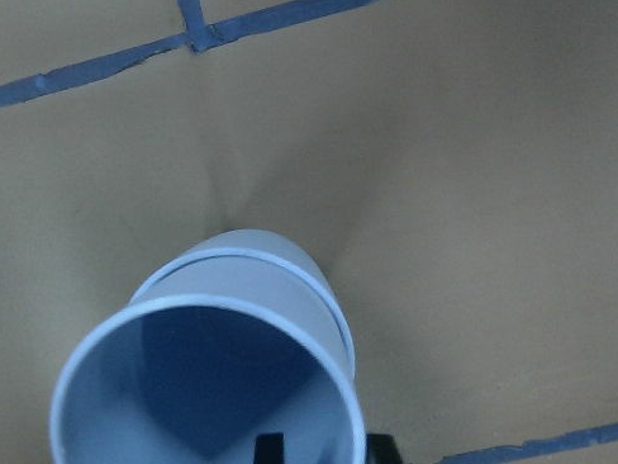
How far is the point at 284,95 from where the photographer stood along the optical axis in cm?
27.5

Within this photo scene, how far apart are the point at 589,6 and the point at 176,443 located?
0.825ft

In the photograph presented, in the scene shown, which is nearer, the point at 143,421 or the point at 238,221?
the point at 143,421

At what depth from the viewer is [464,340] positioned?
0.967 ft

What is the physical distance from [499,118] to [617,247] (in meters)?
0.09

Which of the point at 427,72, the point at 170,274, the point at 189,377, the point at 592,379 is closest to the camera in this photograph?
the point at 170,274

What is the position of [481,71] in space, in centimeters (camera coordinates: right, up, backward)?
(7.9, 7.3, -27.3)

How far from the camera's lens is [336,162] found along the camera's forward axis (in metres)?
0.28

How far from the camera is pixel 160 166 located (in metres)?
0.28

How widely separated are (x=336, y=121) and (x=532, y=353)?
0.15 m

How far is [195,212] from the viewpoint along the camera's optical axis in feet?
0.93

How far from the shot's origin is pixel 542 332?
0.964 feet

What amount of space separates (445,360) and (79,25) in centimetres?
23.9

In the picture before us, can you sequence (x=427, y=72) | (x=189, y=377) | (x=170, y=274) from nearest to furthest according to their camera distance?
(x=170, y=274) → (x=189, y=377) → (x=427, y=72)

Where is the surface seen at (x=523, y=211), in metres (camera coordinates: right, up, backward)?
(0.102, 0.010, -0.283)

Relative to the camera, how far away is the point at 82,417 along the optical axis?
164 mm

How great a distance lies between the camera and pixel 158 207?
28.4 cm

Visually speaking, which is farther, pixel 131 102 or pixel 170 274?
pixel 131 102

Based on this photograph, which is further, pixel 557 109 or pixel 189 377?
pixel 557 109

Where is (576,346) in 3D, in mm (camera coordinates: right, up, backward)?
(134, -57, -295)

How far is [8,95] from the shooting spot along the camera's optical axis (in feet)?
0.90

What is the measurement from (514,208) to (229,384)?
0.513ft

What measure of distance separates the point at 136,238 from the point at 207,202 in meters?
0.04
